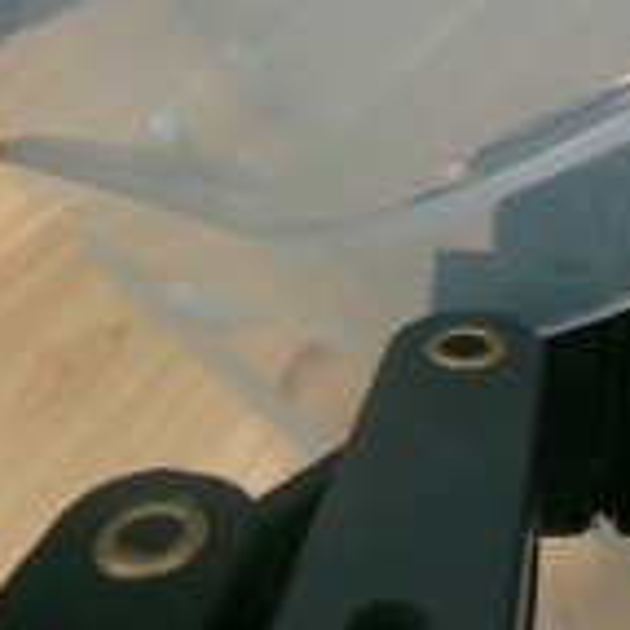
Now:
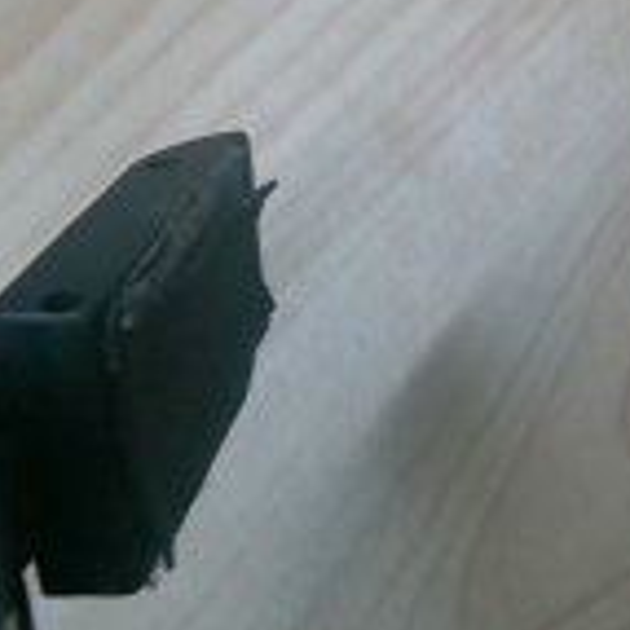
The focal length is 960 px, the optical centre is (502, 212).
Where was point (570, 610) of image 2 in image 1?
out of view
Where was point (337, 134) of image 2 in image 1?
out of view
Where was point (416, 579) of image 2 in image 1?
out of view
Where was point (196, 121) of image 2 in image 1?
out of view
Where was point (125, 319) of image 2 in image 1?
on the gripper
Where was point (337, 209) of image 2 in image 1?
out of view
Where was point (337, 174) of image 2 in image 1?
out of view
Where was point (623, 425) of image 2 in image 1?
out of view
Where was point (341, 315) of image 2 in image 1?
out of view
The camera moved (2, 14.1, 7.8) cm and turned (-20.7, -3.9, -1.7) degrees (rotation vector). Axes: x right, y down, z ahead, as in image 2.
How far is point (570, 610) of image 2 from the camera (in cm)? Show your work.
Match in image 1: out of view, so can't triangulate
Estimated depth ≈ 11.0 cm
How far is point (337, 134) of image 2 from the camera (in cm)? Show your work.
Match in image 1: out of view, so can't triangulate
Estimated depth ≈ 13.6 cm
